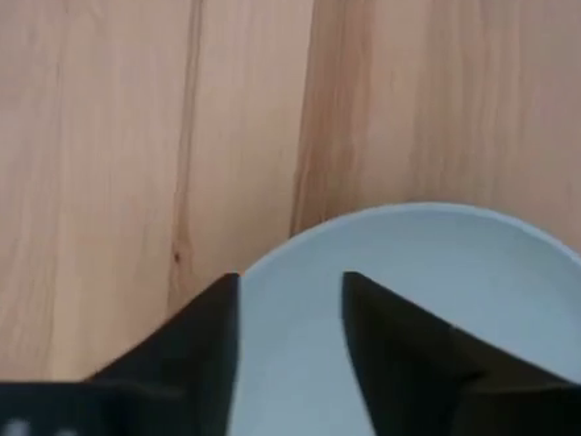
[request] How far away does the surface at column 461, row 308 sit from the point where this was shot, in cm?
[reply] 19.2 cm.
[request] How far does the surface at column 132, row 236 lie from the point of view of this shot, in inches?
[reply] 6.7 in.
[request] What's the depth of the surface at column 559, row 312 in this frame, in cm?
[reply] 18.7 cm.
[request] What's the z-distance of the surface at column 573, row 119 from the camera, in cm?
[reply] 19.6 cm.
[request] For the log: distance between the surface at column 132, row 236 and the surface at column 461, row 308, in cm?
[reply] 14.4 cm.
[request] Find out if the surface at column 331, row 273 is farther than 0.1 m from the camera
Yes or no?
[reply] Yes.
